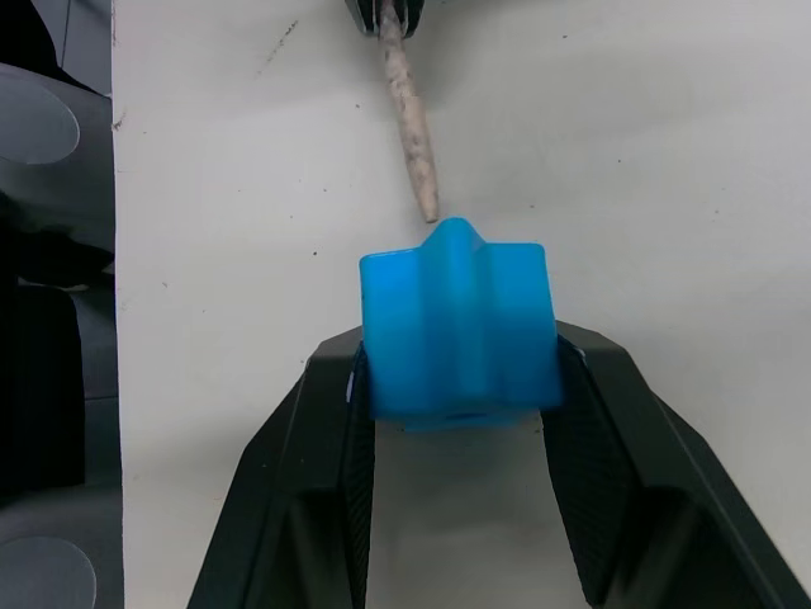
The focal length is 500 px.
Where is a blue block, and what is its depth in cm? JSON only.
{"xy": [460, 335], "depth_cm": 7.3}
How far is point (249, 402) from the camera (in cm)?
9.7
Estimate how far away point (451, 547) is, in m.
0.084
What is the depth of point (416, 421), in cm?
8.2
